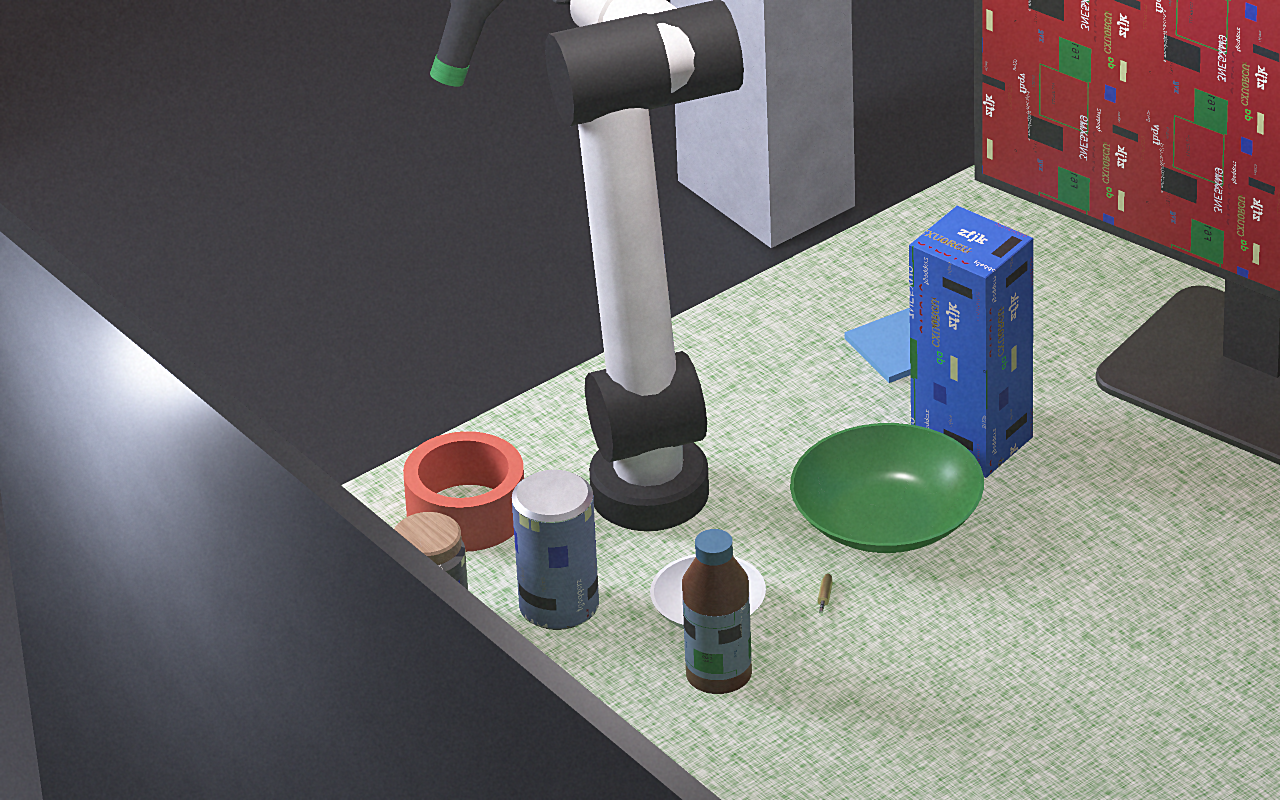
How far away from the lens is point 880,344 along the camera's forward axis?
5.05 meters

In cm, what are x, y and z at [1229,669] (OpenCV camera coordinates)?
(47.5, 21.7, 471.4)

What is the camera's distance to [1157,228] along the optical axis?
497.1 cm

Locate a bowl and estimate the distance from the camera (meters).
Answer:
(887, 486), 4.907 meters

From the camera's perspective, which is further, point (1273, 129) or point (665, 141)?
point (665, 141)

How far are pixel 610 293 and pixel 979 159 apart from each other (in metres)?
0.44

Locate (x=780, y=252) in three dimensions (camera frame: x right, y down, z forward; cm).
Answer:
(15.2, -16.0, 633.7)

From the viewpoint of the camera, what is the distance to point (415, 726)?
13.951 ft

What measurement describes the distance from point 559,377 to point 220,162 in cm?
153.3

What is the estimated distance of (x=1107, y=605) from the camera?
4.78 m

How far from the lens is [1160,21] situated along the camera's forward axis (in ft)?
15.88

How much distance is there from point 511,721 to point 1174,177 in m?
1.06

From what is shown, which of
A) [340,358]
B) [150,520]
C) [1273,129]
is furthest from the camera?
[340,358]

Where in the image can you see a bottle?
(716,616)

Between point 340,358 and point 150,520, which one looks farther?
point 340,358

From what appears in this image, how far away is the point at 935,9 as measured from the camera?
668.8 cm

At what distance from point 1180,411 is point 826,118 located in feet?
4.56

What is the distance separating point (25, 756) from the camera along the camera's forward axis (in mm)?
5740

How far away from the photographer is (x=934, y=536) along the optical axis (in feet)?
15.75
